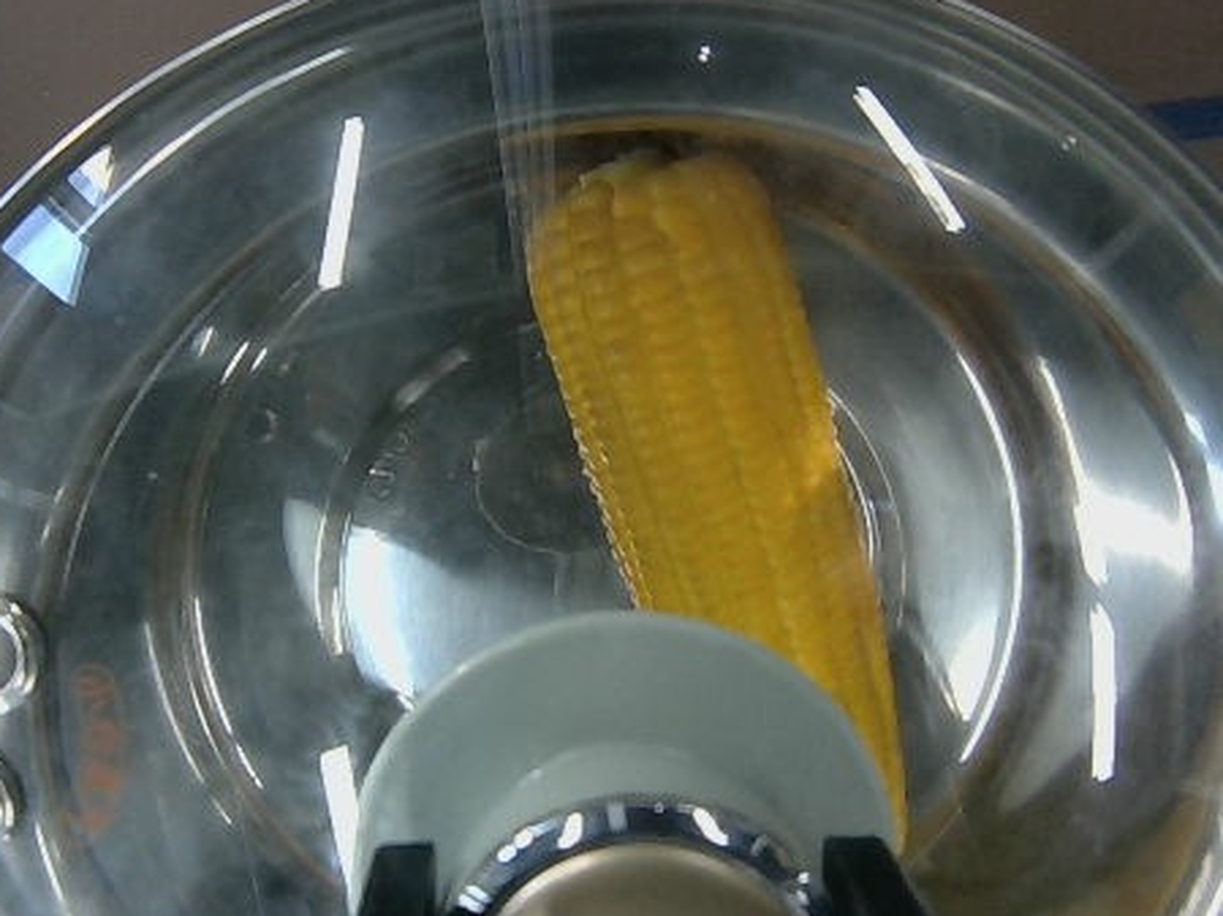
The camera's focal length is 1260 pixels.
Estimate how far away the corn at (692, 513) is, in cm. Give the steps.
Real span ≈ 4.7 cm
Edge pixels: (609, 539), (845, 467)
Span in pixels = √((845 - 609)² + (539 - 467)²) = 247 px
Depth = focal length × real span / span in pixels = 1260 × 4.7 / 247 = 24.0 cm
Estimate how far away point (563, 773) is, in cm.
15.4
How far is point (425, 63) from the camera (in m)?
0.202
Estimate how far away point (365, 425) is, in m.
0.280
